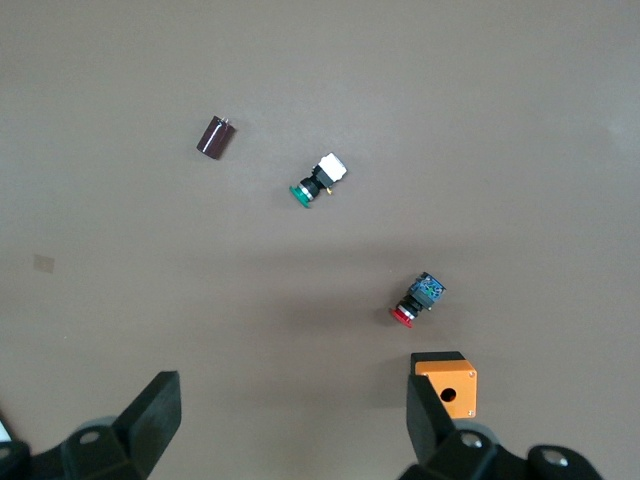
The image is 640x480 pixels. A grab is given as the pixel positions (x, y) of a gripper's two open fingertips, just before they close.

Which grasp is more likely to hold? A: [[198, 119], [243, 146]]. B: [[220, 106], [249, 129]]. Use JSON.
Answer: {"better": "A", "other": "slips"}

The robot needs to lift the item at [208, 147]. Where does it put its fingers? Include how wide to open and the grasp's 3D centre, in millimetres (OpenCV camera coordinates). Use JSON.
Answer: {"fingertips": [[201, 129], [233, 148]], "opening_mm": 51, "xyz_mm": [-145, -142, 536]}

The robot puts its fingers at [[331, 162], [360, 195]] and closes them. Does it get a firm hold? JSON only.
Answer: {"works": false, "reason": "finger_hits_object"}

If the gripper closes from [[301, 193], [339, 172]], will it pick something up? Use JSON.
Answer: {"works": false, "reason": "too_narrow"}

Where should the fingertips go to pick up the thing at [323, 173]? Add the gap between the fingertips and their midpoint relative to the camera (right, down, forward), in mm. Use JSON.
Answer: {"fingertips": [[305, 166], [334, 199]], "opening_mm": 62, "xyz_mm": [-3, -82, 544]}

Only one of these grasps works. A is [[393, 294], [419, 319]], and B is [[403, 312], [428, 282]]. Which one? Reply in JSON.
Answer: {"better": "A", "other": "too_narrow"}

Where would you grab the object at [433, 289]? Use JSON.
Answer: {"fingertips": [[399, 286], [436, 306]]}

